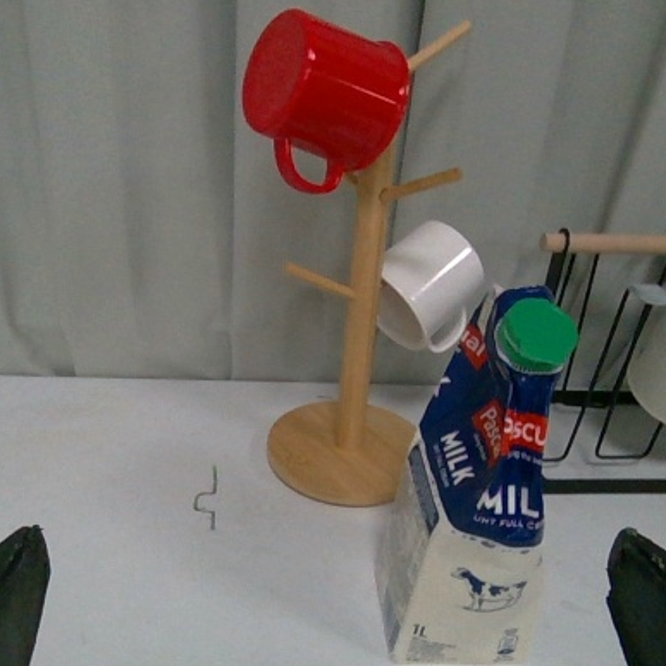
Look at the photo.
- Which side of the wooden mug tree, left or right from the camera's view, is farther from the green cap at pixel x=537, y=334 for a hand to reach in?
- left
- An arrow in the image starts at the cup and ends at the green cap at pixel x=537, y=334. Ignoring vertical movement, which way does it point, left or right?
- right
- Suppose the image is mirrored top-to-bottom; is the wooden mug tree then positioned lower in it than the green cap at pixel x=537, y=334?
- no
